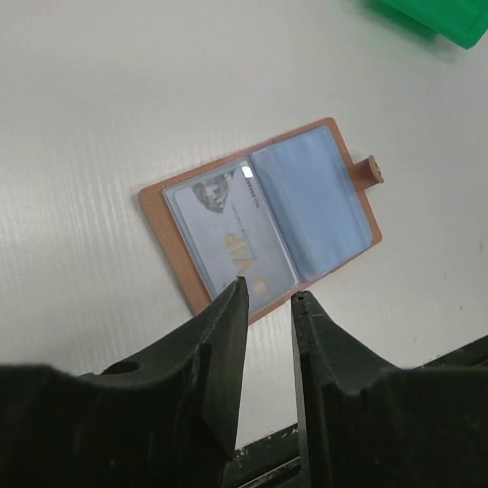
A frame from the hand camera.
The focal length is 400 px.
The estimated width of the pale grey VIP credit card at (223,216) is 5.6 cm.
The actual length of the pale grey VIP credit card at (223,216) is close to 9.1 cm.
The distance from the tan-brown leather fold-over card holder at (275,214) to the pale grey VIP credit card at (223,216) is 3.7 cm.
